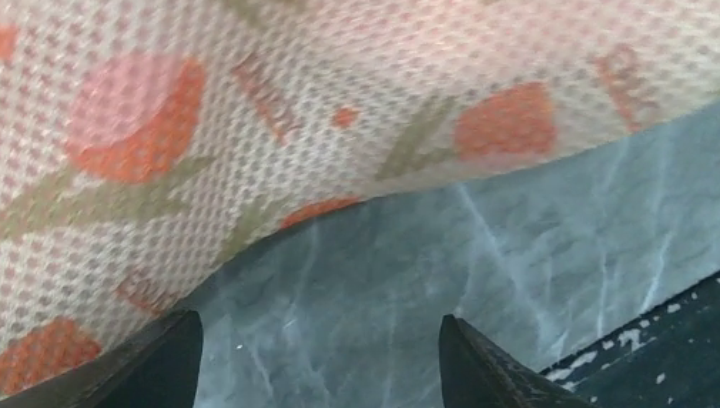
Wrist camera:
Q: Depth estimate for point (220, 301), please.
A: Maybe 176 mm.
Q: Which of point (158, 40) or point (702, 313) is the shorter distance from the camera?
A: That would be point (158, 40).
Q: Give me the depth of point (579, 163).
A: Roughly 211 mm.
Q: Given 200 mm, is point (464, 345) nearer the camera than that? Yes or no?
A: yes
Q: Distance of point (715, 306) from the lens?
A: It's 247 mm away.
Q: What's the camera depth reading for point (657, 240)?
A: The camera is 230 mm from point (657, 240).
